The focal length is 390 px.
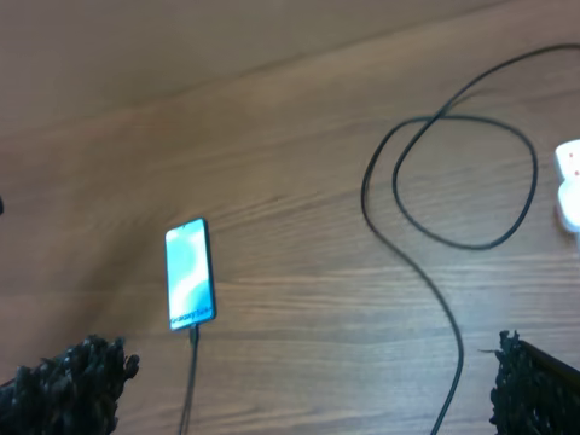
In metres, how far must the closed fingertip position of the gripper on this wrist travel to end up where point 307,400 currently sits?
0.414

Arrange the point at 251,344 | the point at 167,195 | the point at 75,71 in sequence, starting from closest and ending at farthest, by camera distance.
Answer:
the point at 251,344
the point at 167,195
the point at 75,71

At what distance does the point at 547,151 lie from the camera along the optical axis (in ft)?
1.469

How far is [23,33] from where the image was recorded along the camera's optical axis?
2.177 ft

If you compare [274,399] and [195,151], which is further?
[195,151]

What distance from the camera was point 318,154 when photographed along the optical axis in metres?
0.581

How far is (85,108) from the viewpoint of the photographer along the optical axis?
0.836 m

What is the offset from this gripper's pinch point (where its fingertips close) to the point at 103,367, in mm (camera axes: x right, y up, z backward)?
(-46, 1, 6)

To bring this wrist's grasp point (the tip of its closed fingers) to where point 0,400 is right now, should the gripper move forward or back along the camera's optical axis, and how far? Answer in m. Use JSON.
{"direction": "back", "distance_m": 0.031}

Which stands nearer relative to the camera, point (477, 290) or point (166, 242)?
point (477, 290)

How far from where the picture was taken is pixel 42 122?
2.929ft

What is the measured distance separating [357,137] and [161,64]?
388 millimetres

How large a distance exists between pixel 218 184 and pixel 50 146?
0.479 metres

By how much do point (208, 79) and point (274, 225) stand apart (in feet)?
1.108

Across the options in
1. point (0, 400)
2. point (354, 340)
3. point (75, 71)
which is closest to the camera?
point (0, 400)

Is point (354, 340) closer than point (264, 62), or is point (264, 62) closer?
point (354, 340)

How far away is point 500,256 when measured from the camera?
0.431 meters

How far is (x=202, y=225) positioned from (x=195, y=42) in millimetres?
305

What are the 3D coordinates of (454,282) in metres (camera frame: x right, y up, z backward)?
(0.191, -0.075, -0.442)

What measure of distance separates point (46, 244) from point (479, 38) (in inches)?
32.24

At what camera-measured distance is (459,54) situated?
1.778 ft

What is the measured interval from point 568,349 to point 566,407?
396 millimetres

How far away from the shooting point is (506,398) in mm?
89

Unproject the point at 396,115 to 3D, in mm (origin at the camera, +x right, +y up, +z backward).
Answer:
(153, 145, -550)

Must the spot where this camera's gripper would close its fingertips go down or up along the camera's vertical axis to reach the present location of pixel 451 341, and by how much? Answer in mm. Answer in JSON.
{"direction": "down", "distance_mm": 103}

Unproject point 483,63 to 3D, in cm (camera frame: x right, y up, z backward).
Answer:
(26.8, 21.2, -52.1)

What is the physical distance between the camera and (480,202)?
46.1 cm
